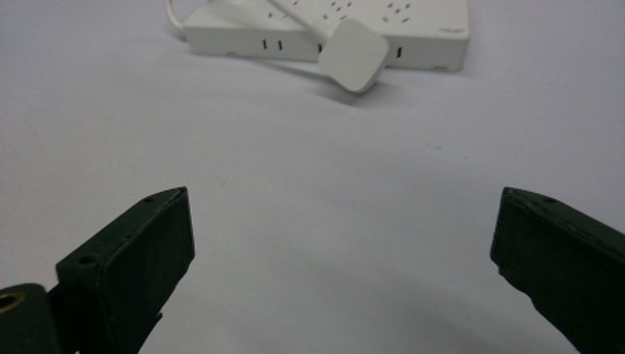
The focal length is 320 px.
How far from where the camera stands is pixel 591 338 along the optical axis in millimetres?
65

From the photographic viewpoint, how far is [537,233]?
0.247 feet

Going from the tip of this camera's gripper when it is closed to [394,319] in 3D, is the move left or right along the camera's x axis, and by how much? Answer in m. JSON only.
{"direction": "right", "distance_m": 0.022}

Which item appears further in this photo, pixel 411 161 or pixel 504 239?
pixel 411 161

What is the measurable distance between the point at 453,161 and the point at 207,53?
0.687 ft

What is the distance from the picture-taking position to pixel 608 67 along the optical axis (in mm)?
206

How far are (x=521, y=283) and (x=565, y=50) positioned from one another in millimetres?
220

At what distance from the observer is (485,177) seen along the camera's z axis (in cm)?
15.7

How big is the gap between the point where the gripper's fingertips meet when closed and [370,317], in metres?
0.049

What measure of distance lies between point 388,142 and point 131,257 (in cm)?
14.3

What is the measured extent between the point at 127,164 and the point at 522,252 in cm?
19.4

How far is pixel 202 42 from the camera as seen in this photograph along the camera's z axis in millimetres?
256

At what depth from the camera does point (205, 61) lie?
257mm

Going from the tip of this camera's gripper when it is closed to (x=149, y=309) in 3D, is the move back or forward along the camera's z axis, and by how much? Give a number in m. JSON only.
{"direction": "back", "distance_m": 0.042}

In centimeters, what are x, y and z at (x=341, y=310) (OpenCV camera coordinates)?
(1.1, 5.1, 12.3)

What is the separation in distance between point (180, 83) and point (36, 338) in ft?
0.725

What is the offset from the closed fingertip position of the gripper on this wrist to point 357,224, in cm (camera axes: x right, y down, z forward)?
(1.2, 1.5, 3.4)

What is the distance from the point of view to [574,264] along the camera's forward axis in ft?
0.221

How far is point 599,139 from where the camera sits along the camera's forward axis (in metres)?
0.166

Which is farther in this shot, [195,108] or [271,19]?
[271,19]

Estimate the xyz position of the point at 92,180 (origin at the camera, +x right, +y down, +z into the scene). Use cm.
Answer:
(-12.4, 0.2, 18.0)

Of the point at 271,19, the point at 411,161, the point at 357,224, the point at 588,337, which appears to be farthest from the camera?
the point at 271,19

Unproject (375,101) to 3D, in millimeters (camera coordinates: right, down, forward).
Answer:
(40, -48, 204)

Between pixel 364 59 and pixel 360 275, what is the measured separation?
125 mm

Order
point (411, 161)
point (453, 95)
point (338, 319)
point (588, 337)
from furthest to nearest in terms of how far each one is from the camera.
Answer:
point (453, 95), point (411, 161), point (338, 319), point (588, 337)

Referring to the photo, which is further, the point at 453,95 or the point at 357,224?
the point at 453,95

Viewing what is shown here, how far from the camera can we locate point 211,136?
0.195 metres
